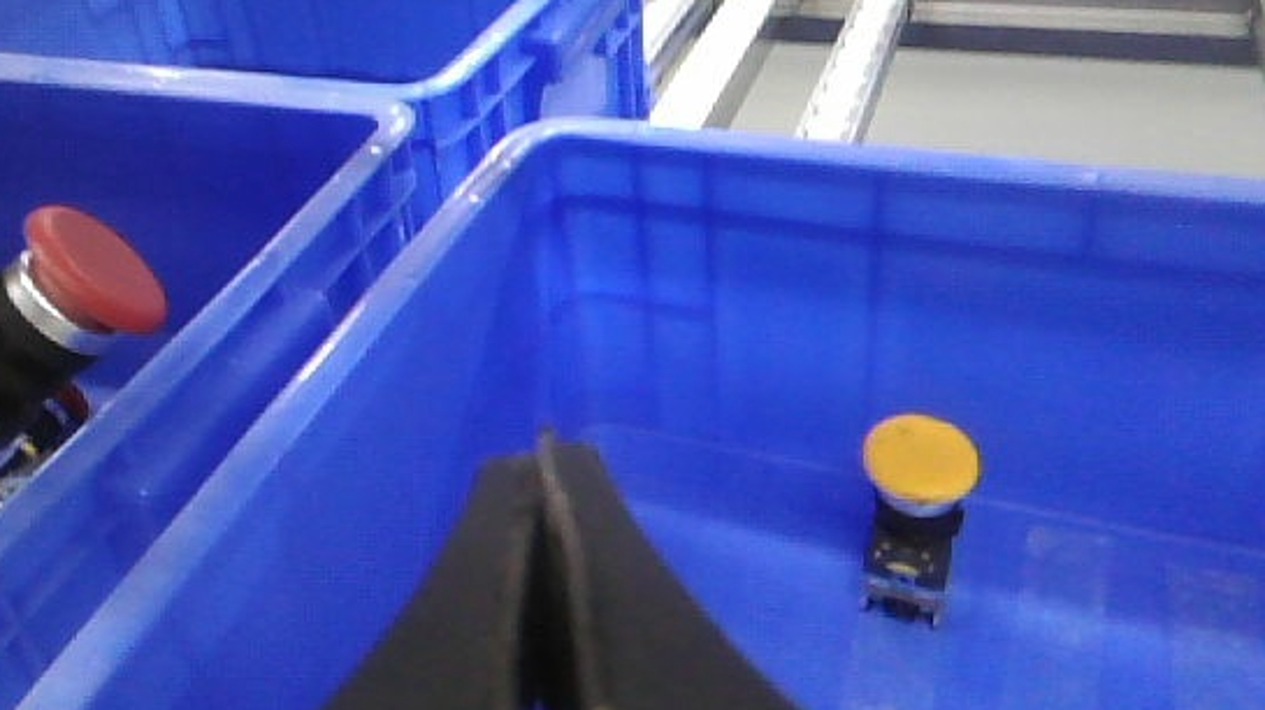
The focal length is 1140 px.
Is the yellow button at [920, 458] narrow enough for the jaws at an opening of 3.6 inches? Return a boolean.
true
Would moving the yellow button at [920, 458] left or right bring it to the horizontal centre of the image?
left
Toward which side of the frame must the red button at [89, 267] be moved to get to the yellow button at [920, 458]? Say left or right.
right
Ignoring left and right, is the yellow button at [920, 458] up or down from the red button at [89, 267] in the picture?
down
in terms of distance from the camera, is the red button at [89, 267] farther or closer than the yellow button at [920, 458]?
closer
